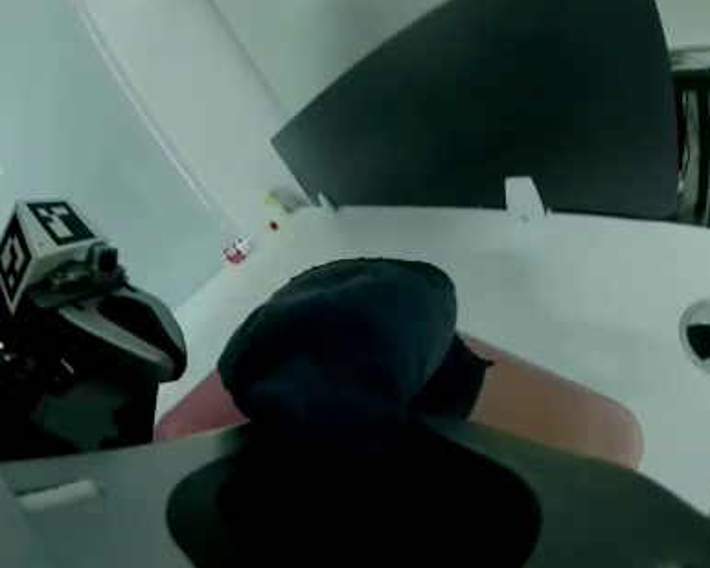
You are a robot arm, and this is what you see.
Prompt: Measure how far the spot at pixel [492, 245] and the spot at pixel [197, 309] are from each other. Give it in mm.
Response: 709mm

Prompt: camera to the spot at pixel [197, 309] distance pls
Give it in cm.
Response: 69cm

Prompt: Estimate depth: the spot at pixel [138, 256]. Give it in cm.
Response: 78cm

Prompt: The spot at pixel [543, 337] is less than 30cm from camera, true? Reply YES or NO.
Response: YES

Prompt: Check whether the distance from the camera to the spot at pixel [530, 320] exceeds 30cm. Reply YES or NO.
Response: NO

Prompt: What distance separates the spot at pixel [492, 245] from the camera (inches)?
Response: 11in

